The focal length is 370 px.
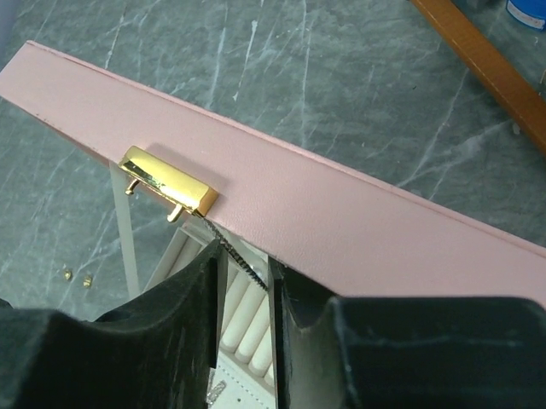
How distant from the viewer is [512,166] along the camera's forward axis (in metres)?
0.28

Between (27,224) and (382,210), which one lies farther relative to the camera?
(27,224)

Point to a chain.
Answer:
(232,249)

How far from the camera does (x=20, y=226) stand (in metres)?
0.52

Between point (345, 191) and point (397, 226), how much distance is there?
17 millimetres

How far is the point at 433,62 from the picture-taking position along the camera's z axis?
31.8 centimetres

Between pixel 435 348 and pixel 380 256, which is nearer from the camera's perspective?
pixel 435 348

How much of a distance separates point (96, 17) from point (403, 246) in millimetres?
597

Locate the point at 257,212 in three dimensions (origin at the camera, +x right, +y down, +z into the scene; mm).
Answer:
(-5, 2, 106)

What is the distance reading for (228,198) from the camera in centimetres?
10.9

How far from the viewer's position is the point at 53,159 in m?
0.52

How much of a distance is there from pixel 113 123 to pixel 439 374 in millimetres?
127

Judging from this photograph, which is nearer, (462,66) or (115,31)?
(462,66)

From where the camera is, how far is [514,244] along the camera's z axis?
0.289 ft

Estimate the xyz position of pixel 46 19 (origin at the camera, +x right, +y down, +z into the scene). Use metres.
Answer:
(-0.370, -0.303, 0.586)

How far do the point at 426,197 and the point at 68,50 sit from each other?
546 millimetres

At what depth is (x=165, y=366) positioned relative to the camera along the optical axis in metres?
0.06

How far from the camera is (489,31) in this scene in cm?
29.7
